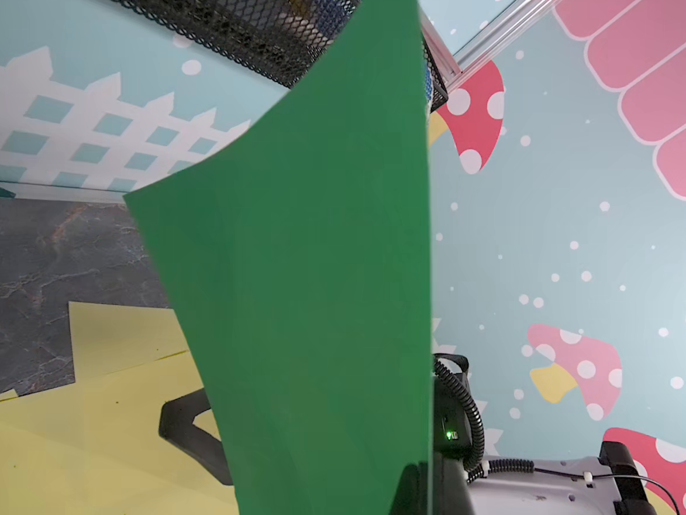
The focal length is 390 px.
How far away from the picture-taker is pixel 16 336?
42.2cm

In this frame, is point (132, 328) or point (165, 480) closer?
point (165, 480)

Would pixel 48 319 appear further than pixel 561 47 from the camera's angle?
No

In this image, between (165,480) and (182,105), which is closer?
(165,480)

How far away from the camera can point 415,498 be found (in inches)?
3.03

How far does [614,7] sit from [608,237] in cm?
36.4

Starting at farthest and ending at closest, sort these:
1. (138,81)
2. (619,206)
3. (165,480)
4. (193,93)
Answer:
(619,206) → (193,93) → (138,81) → (165,480)

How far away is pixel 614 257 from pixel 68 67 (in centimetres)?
75.9

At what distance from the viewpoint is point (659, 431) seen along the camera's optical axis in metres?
0.577

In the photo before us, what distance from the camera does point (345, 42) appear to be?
8.0 cm

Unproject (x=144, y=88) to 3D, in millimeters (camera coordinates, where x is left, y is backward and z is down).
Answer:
(209, -494, -174)

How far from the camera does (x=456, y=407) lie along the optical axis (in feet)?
1.016

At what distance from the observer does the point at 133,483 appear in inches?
16.34

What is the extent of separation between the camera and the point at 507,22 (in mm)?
666

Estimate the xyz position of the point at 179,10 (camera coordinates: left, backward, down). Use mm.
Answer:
(79, -226, -118)

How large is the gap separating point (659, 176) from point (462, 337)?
0.442 m

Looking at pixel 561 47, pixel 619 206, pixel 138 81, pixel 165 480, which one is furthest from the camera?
pixel 561 47

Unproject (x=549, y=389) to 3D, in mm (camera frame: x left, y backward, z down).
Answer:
(-390, -670, 234)

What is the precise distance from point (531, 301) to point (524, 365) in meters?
0.118

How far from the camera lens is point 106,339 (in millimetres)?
473

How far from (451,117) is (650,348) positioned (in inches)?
21.14

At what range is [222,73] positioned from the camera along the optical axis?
0.523 meters

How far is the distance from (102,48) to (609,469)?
628 mm
